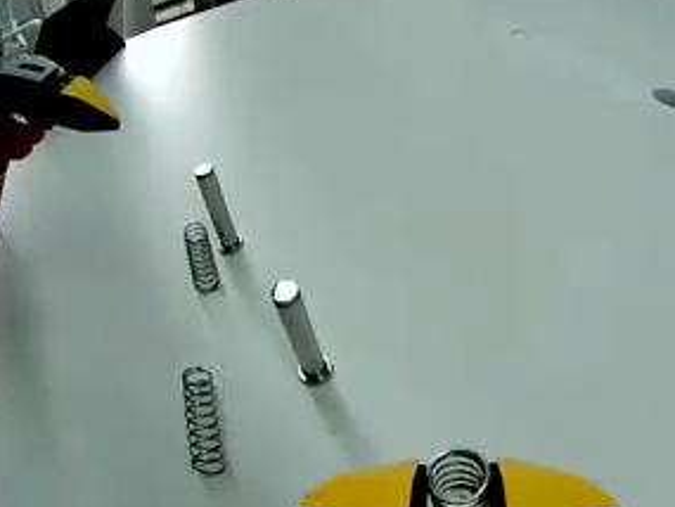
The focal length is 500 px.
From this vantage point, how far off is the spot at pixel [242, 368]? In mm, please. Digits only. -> 241
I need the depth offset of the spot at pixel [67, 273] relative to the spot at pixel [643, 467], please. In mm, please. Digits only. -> 154
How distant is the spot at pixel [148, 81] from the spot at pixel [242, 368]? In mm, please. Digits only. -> 454
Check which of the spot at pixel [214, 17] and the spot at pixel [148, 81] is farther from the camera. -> spot at pixel [214, 17]
